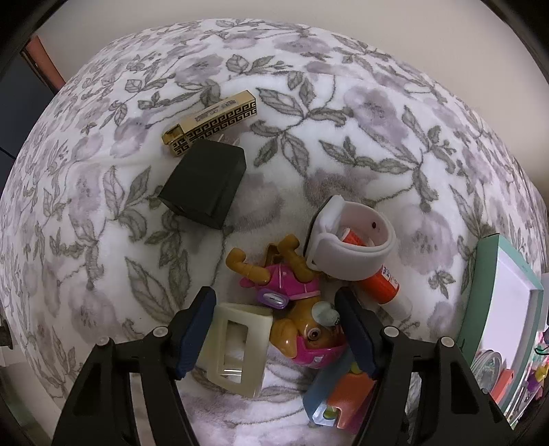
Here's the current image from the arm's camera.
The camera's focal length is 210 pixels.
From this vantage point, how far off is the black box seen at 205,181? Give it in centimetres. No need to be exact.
From the lens, the black box seen at 205,181 is about 12 cm away.
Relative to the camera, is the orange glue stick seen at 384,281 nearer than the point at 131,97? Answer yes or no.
yes
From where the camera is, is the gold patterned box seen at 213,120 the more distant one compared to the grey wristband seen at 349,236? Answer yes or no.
yes
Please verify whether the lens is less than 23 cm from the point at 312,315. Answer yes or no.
yes
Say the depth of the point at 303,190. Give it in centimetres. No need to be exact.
Relative to the camera, the point at 303,190 sits at a depth of 15 cm.
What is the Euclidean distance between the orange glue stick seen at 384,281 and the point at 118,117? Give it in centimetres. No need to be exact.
The straight-line distance between the orange glue stick seen at 384,281 and the point at 118,117 is 30 cm.
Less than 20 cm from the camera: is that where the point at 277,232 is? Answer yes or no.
yes
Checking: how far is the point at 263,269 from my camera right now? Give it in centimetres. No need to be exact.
Seen from the camera, the point at 263,269 lies at a depth of 11 cm.
